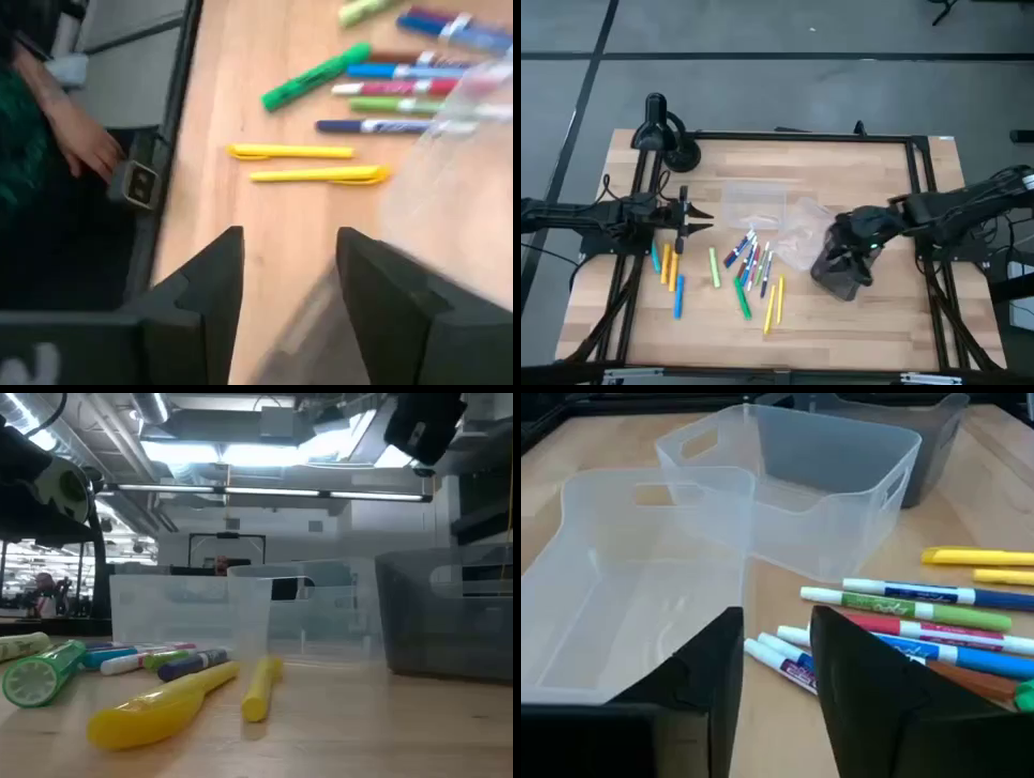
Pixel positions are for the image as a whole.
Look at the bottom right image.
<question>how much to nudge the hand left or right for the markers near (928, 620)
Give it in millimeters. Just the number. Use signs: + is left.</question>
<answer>-117</answer>
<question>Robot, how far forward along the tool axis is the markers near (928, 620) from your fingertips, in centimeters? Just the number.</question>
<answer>15.1</answer>
